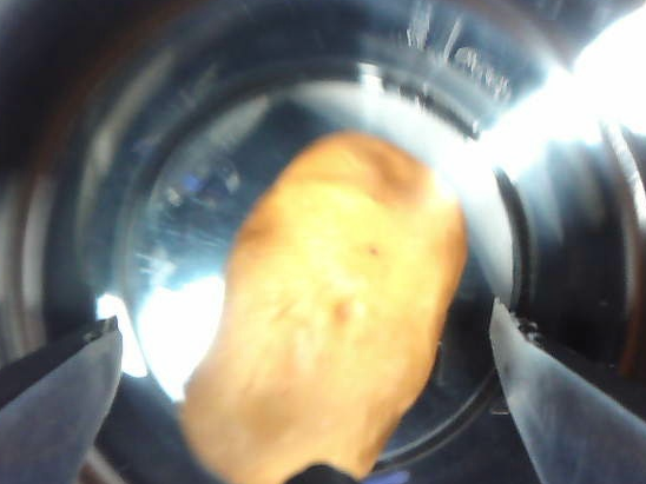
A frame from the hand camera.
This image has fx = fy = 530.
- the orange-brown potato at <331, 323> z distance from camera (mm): 114
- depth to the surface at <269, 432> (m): 0.114
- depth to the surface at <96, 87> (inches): 6.1
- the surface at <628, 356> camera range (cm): 14.8
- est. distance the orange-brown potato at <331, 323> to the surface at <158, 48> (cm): 10.1
